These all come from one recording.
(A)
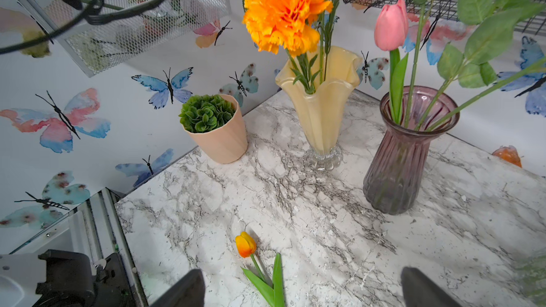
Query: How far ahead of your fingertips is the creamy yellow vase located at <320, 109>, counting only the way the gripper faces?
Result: Close to 28.4 cm.
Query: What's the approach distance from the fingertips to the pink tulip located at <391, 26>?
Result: Roughly 19.2 cm ahead of the tips.
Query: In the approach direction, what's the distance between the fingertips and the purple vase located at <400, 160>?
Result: About 22.3 cm, forward only.
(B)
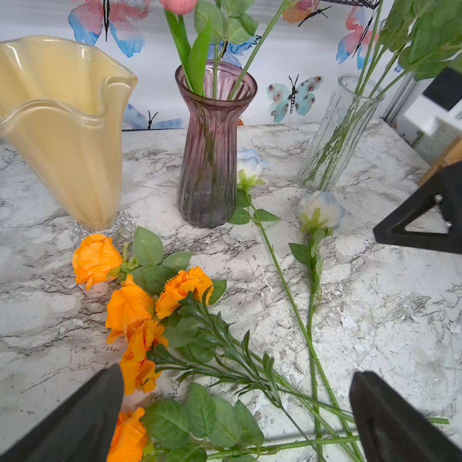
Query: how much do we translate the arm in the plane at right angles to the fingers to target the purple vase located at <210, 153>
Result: Shift it 3.4 cm to the left and 2.3 cm up.
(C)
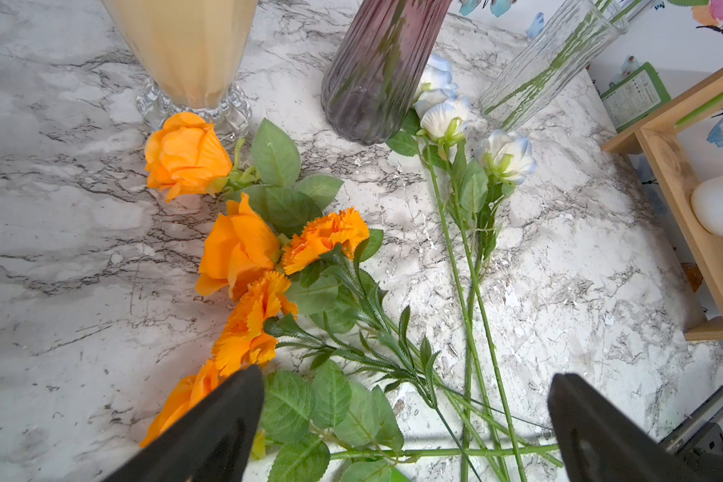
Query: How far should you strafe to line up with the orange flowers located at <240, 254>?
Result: Close to 12.3 cm to the left.
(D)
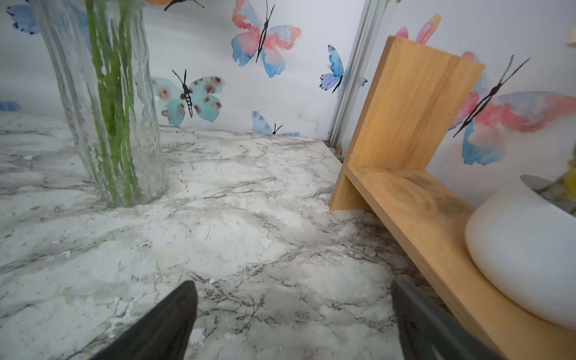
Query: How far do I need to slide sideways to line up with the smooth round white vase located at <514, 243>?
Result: Close to 16.3 cm to the right.
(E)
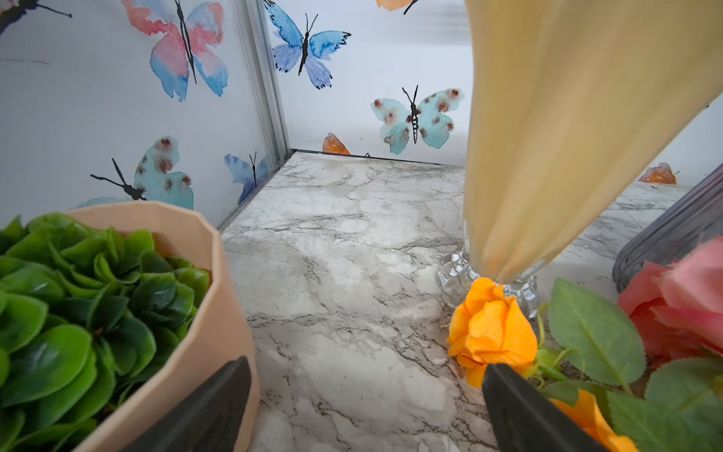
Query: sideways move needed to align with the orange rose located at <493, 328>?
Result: 8.4 cm to the right to line up with the orange rose located at <493, 328>.
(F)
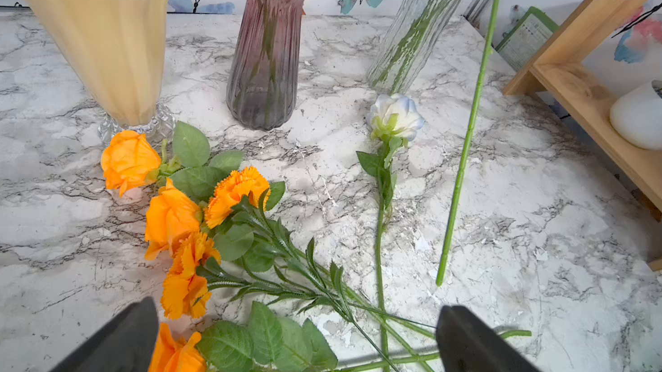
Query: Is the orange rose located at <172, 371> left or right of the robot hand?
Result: It's left for the orange rose located at <172, 371>.
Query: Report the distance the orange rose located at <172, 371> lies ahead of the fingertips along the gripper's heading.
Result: 6.8 cm along the approach axis.
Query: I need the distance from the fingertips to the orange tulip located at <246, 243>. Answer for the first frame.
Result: It's 31.9 cm.
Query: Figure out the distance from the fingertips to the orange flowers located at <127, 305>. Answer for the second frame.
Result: Around 24.4 cm, I'd say.
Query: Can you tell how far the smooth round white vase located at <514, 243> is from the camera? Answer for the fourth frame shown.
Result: Roughly 14.6 cm from the viewpoint.
